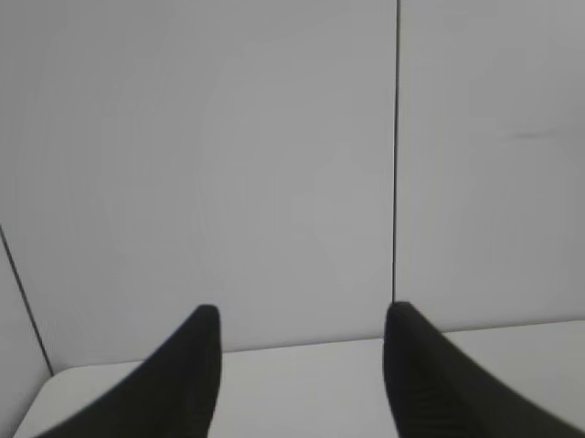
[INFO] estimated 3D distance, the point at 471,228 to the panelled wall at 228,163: 11.0 inches
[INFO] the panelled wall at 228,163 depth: 18.0 inches
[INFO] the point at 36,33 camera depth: 15.9 inches
